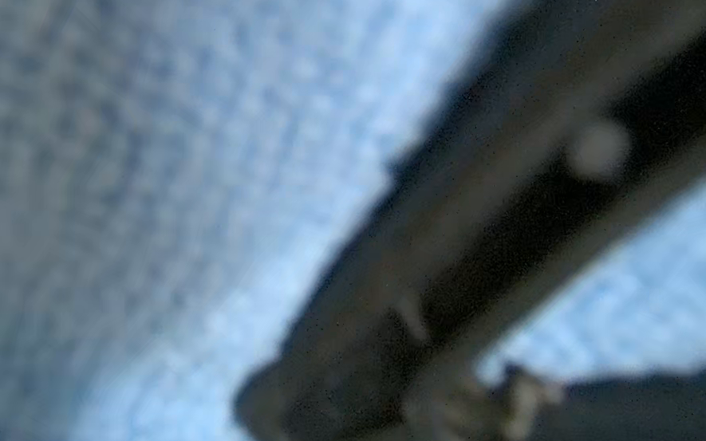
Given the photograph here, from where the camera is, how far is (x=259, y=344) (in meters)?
0.076

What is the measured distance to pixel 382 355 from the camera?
0.231 ft

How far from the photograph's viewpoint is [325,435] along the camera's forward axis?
0.077m

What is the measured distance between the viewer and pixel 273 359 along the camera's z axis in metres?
0.077

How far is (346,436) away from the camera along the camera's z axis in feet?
0.247
